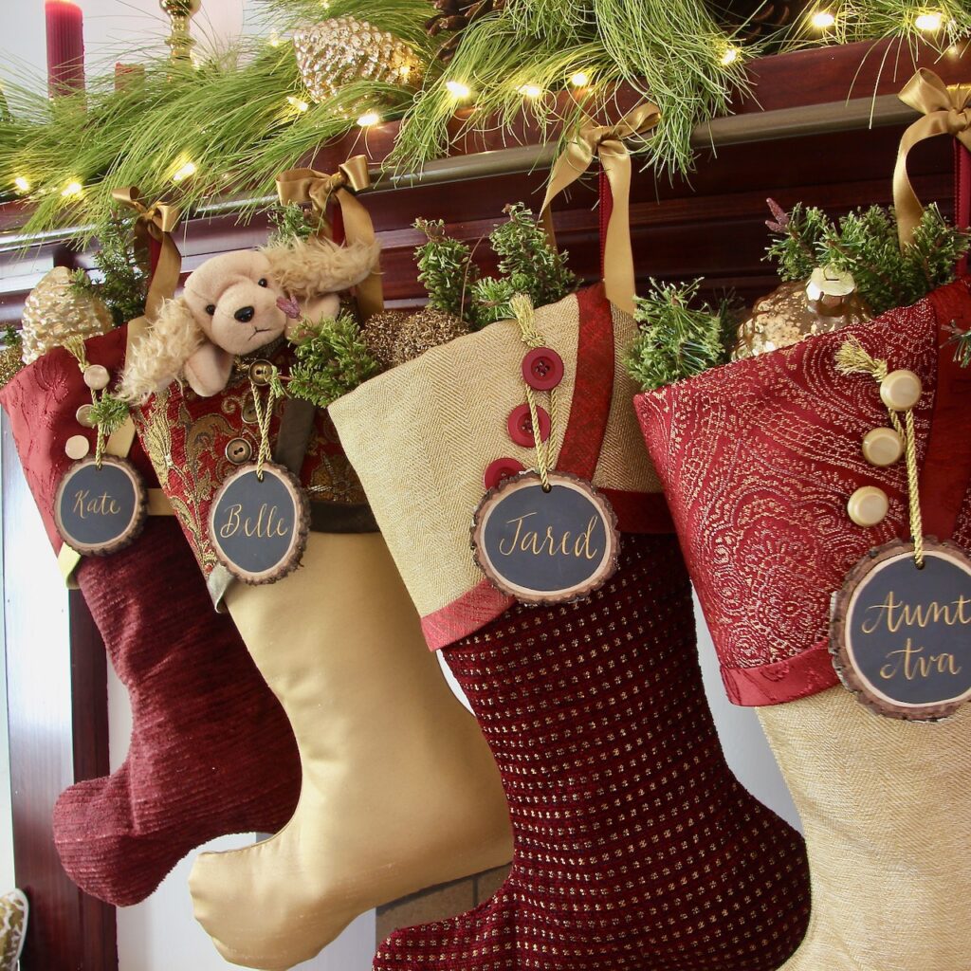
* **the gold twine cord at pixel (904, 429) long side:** 12.9 centimetres
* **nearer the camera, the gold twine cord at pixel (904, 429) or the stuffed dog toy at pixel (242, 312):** the gold twine cord
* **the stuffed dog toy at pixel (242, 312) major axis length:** 19.4 centimetres
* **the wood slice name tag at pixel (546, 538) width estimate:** 8.9 centimetres
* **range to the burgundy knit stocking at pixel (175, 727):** 122.5 centimetres
